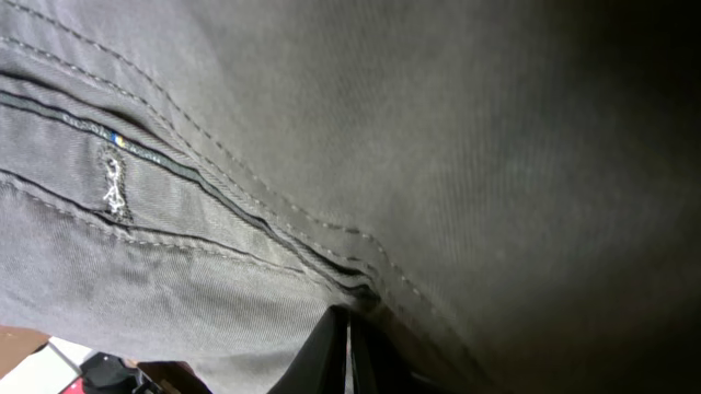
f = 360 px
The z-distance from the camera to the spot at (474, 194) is 2.6 inches.
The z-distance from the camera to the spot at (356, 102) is 2.7 inches.
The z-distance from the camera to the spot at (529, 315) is 2.8 inches.
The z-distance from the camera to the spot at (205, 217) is 4.3 inches.
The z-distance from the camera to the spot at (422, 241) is 3.0 inches.
